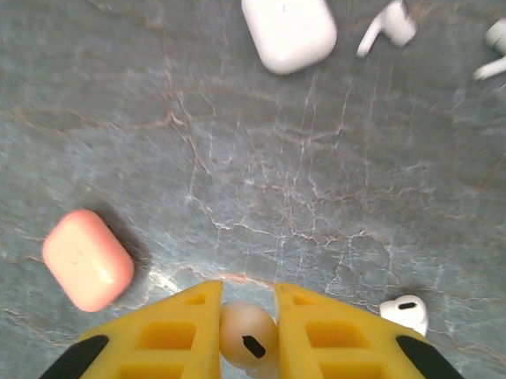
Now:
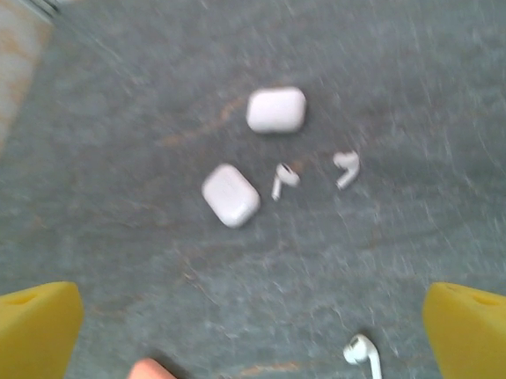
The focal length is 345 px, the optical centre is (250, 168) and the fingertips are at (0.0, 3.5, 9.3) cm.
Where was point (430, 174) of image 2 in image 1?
out of view
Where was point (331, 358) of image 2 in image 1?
[355, 304]
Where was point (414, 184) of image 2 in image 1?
out of view
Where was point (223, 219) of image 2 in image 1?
[262, 53]
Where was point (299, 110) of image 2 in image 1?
out of view
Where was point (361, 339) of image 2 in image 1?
[419, 305]
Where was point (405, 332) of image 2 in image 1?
[476, 313]
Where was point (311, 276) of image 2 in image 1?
[371, 191]
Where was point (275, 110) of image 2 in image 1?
out of view
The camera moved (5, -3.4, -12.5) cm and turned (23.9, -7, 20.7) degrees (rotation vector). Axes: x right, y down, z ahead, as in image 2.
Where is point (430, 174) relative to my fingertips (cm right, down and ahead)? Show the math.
In image 1: out of view, so can't triangulate
Depth ≈ 27.5 cm
Right of the camera ≈ 14.5 cm
Down from the camera ≈ 0.5 cm
Offset = (right, down, depth) - fingertips = (14.5, 0.5, 27.5) - (0.0, 3.5, 9.3) = (14.5, -3.0, 18.2) cm
Would the fingertips close on that exact spot? no
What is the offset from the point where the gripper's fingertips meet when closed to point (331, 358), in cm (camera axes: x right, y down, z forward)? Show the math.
In image 1: (355, 304)
Lens distortion: small
Corrected for the turn = (355, 304) rotated by (-23.9, 7, -20.7) degrees = (532, 450)
Shift in x = 532 - 331 = 201 px
Pixels from centre = 532 - 250 = 282 px
Depth = (focal length · move right - pixels from centre · move ahead) / shift = (345 · 5 - 282 · (-12.5)) / 201 = (1725 - (-3525)) / 201 = 5250 / 201 = 26.1 cm
Right of the camera = (x - centre x) · depth / focal length = (331 - 250) · 26.1 / 345 = 6.1 cm
Down from the camera = (y - centre y) · depth / focal length = (358 - 168) · 26.1 / 345 = 14.4 cm
Offset = (right, down, depth) - fingertips = (6.1, 14.4, 26.1) - (0.0, 3.5, 9.3) = (6.1, 10.9, 16.8) cm
Would the fingertips close on that exact spot? no
